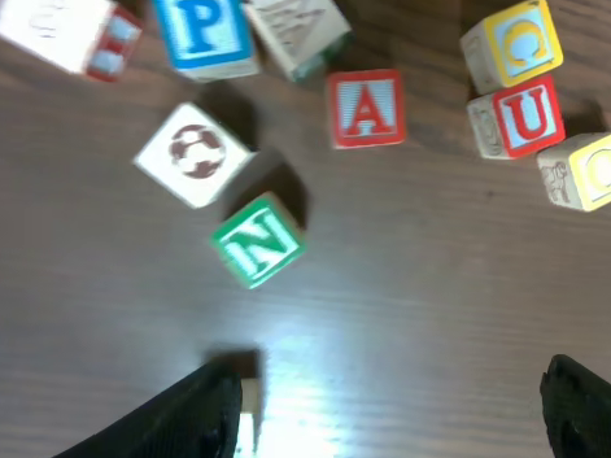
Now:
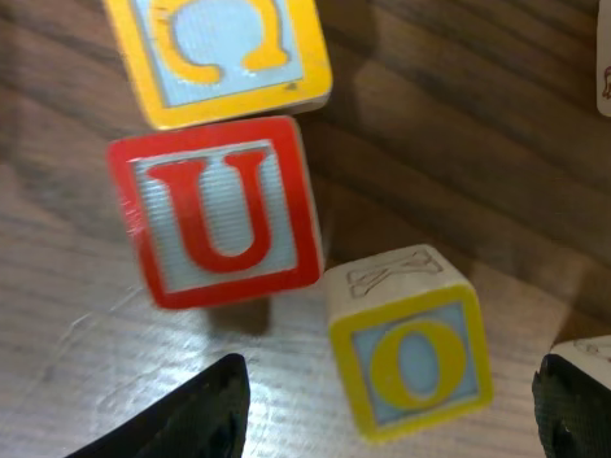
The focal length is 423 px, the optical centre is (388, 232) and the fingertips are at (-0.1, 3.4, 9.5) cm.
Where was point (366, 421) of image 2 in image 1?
[587, 200]
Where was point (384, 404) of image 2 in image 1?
[593, 192]
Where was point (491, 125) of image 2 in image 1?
[602, 69]
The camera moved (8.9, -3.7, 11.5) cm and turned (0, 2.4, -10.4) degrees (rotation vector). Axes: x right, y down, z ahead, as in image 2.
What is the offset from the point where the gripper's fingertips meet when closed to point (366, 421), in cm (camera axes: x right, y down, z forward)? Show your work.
In image 1: (587, 200)
Lens distortion: small
Without the rotation = (587, 200) rotated by (0, -2.4, 10.4) degrees = (568, 235)
Disparity in x = 568 - 366 = 202 px
Pixels from centre = 568 - 388 = 180 px
Depth = (focal length × move right - pixels from centre × move ahead) / disparity = (423 × 8.9 - 180 × 11.5) / 202 = (3764.7 - 2070) / 202 = 1694.7 / 202 = 8.4 cm
Right of the camera = (x - centre x) × depth / focal length = (366 - 388) × 8.4 / 423 = -0.4 cm
Down from the camera = (y - centre y) × depth / focal length = (421 - 232) × 8.4 / 423 = 3.8 cm
Offset = (right, down, depth) - fingertips = (-0.4, 3.8, 8.4) - (-0.1, 3.4, 9.5) = (-0.3, 0.4, -1.1) cm
Between the fingers? yes
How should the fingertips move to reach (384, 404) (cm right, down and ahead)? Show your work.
In image 1: (593, 192)
Lens distortion: small
Without the rotation = (593, 192) rotated by (0, -2.4, 10.4) degrees = (575, 228)
Disparity in x = 575 - 384 = 191 px
Pixels from centre = 575 - 388 = 187 px
Depth = (focal length × move right - pixels from centre × move ahead) / disparity = (423 × 8.9 - 187 × 11.5) / 191 = (3764.7 - 2150.5) / 191 = 1614.2 / 191 = 8.5 cm
Right of the camera = (x - centre x) × depth / focal length = (384 - 388) × 8.5 / 423 = -0.1 cm
Down from the camera = (y - centre y) × depth / focal length = (404 - 232) × 8.5 / 423 = 3.5 cm
Offset = (right, down, depth) - fingertips = (-0.1, 3.5, 8.5) - (-0.1, 3.4, 9.5) = (0.0, 0.1, -1.0) cm
Between the fingers? yes
